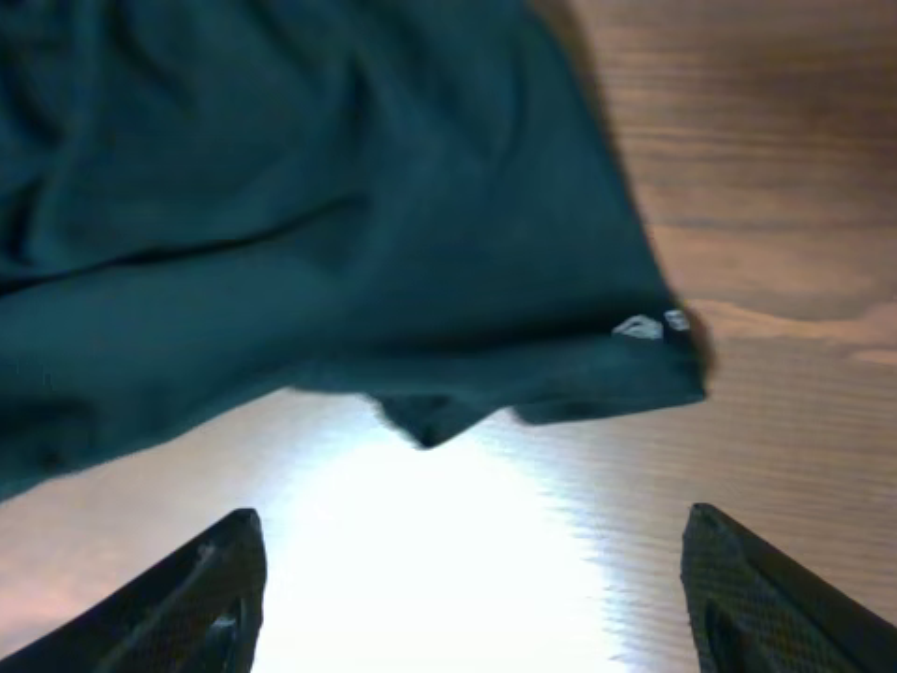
Would you be wrong to say the small white logo at (x=643, y=328) is in neither the centre nor the left of the picture? -> No.
Which side of the photo is the small white logo at (x=643, y=328) not on, left or right? -> Left.
If you cut the picture in two and binned the half with the part of the black fabric at (x=232, y=199), which half, left or right, did you bin? -> Left.
